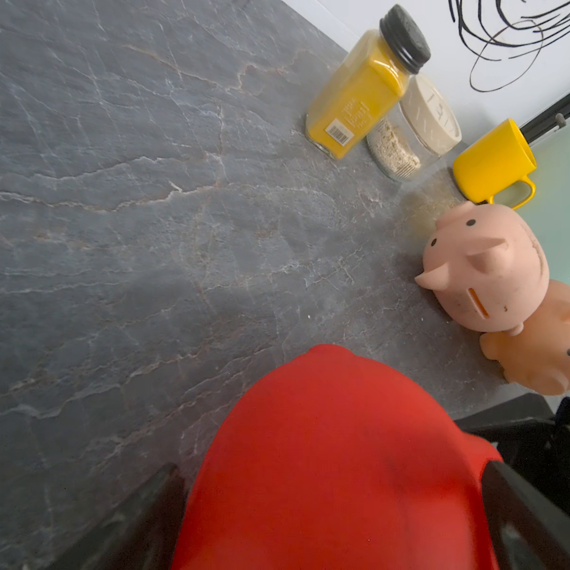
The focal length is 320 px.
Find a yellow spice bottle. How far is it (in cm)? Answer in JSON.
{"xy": [366, 86], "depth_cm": 24.2}
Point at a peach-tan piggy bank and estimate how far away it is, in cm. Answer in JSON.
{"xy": [540, 359], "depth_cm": 31.1}
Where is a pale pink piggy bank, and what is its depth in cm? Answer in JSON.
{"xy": [483, 260], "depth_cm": 25.9}
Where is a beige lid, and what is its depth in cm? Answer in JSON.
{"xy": [426, 111], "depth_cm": 30.3}
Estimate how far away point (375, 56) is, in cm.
23.0
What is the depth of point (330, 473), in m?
0.090
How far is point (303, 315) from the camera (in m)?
0.210
